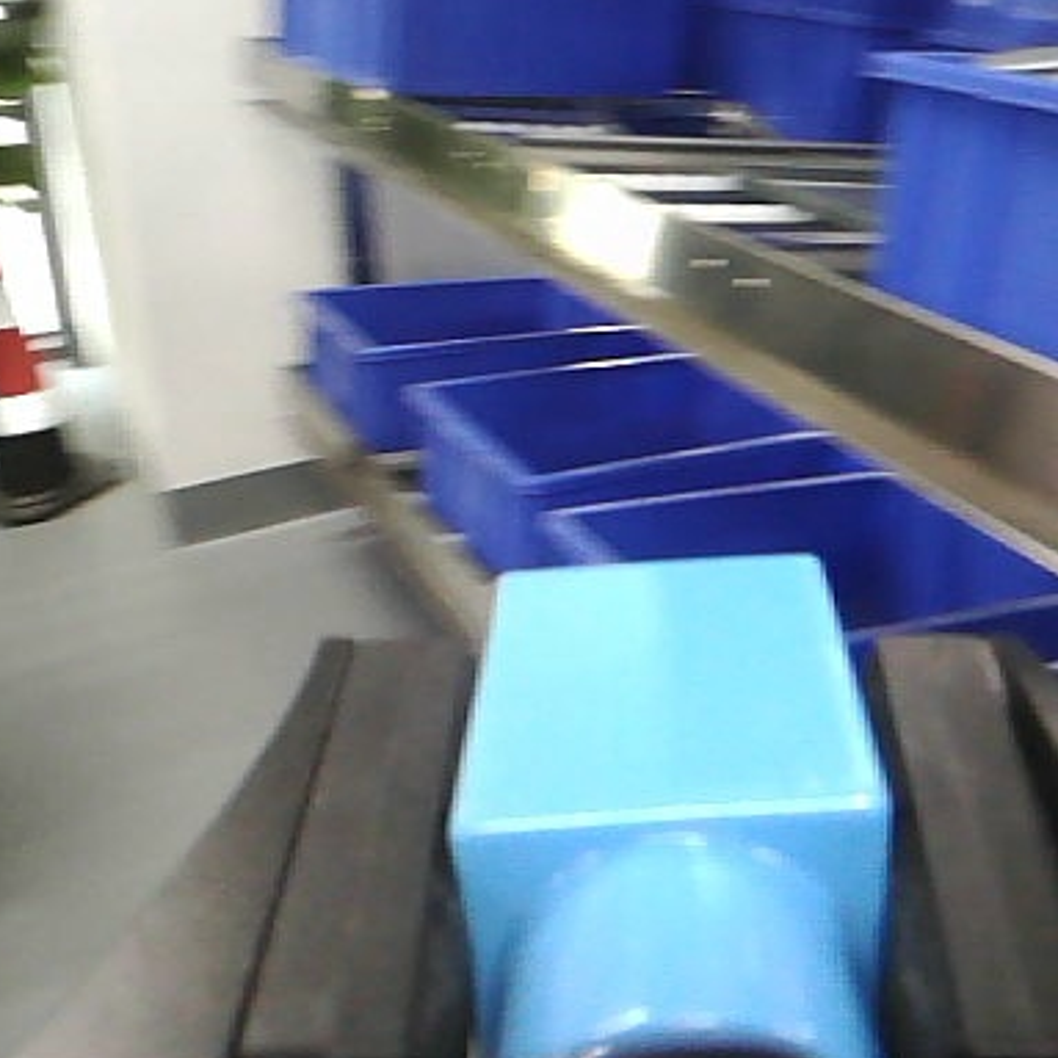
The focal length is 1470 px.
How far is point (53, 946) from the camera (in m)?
1.77
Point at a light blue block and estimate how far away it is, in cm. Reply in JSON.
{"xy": [672, 819], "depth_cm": 9.6}
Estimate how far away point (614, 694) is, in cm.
10.9
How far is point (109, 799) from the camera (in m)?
2.03
